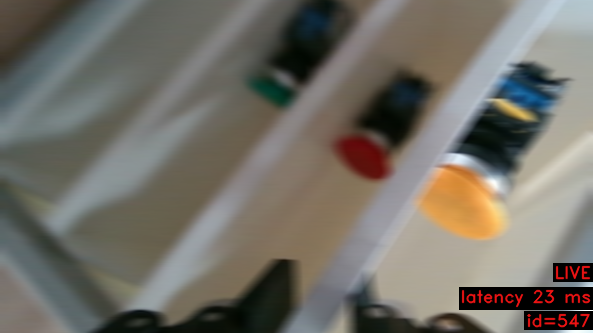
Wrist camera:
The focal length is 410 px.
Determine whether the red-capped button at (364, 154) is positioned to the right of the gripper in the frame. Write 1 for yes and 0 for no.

1

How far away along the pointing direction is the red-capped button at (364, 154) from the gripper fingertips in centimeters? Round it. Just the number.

8

